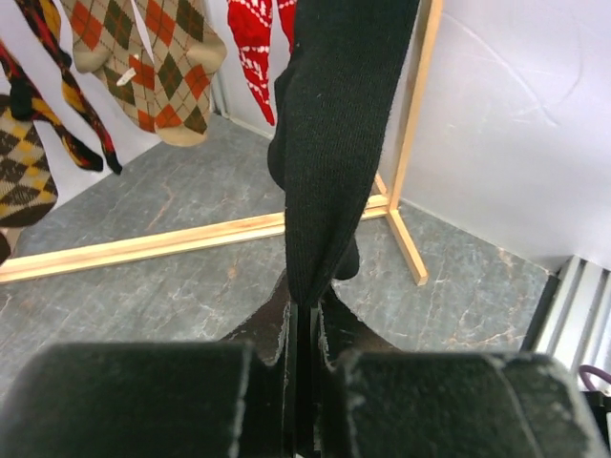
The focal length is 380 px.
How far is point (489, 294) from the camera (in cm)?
50.8
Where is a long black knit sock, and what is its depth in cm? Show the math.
Location: (350, 42)
Endpoints: (286, 139), (379, 156)
Apparent size = √((379 - 286)² + (156 - 139)²) = 95 px
Actual size ≈ 2.6 cm
Depth = focal length · actual size / apparent size = 380 · 2.6 / 95 = 10.4 cm
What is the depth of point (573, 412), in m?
0.030
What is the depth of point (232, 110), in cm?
81.8
